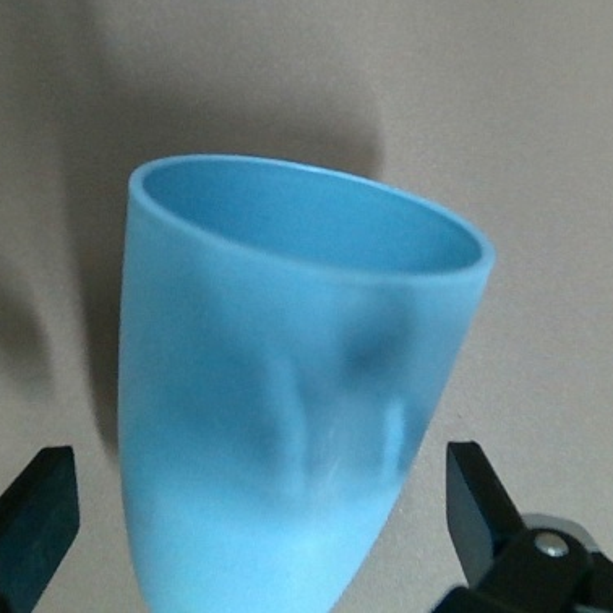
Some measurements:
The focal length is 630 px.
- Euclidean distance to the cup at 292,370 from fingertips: 6.6cm
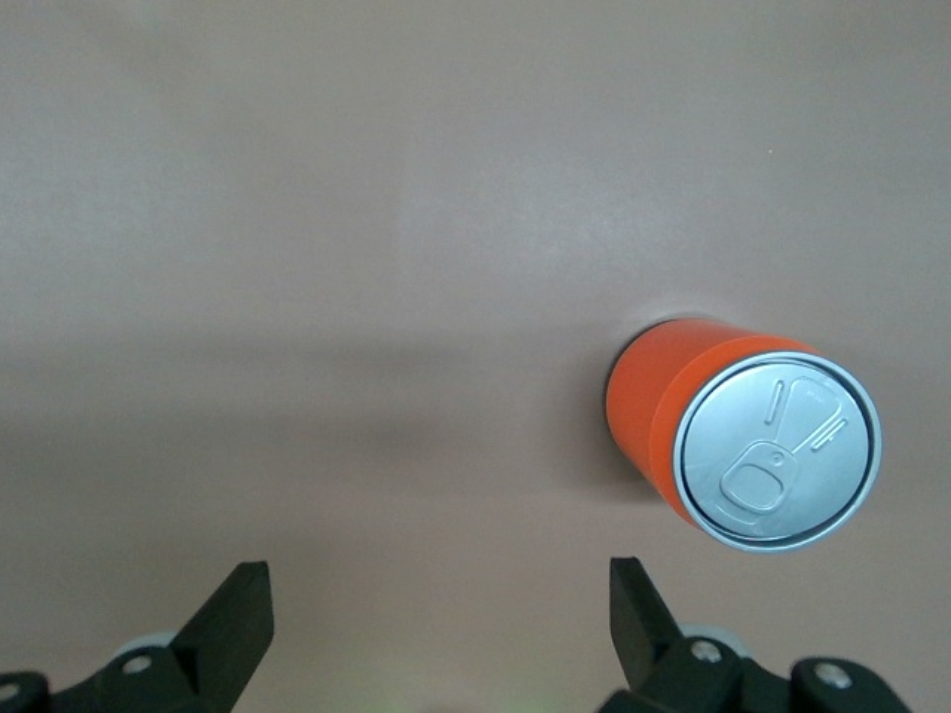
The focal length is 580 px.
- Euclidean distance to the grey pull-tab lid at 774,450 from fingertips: 36.9cm
